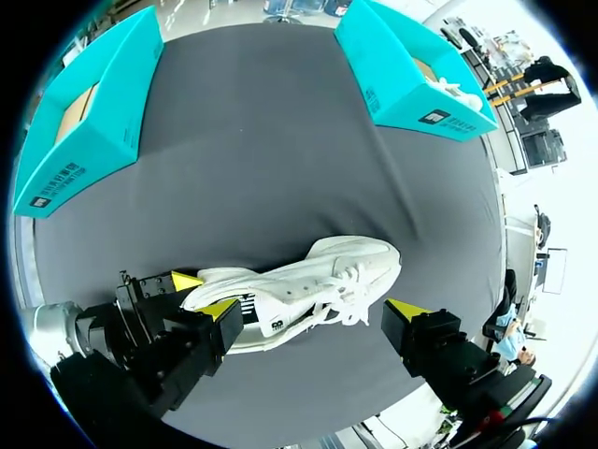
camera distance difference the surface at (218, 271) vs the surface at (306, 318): 32 millimeters
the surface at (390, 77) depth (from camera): 224 millimeters
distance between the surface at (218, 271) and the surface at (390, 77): 381 millimeters
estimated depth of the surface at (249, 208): 245 millimeters
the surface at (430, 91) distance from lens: 192 millimeters
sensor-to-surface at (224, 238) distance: 235 millimeters
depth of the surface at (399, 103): 237 millimeters
